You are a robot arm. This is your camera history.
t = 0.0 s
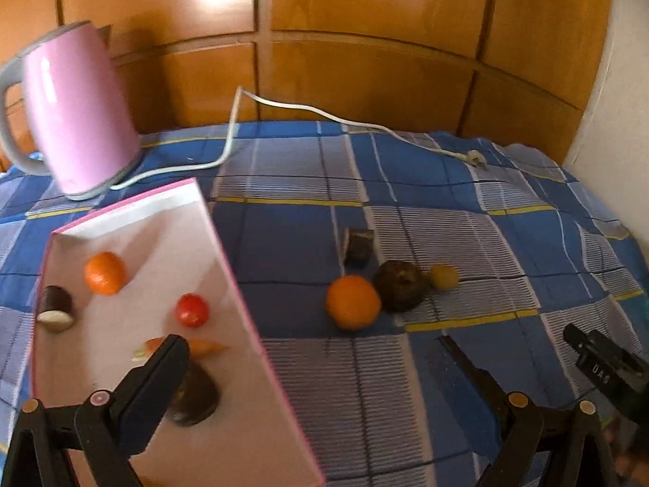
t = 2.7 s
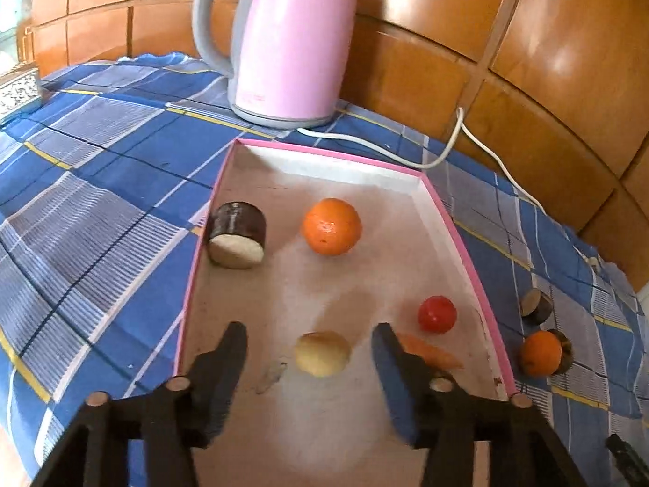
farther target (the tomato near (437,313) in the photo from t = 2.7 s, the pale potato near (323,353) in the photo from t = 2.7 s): the tomato
